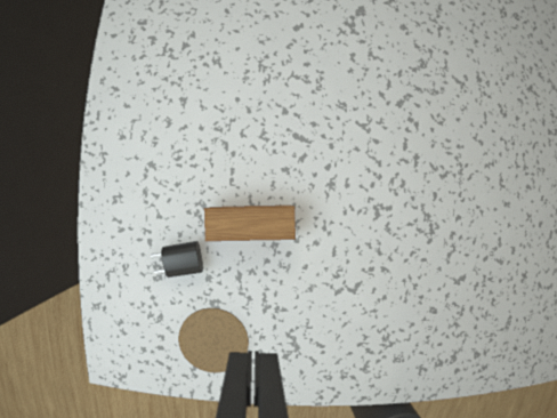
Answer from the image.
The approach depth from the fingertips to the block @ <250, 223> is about 21.3 centimetres.
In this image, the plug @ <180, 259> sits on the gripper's left.
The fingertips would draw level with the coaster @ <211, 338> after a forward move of 20.1 centimetres.
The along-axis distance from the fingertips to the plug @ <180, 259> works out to 21.9 centimetres.
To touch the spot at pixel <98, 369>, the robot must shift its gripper 21.7 centimetres left, 25.2 centimetres down and 18.2 centimetres forward.
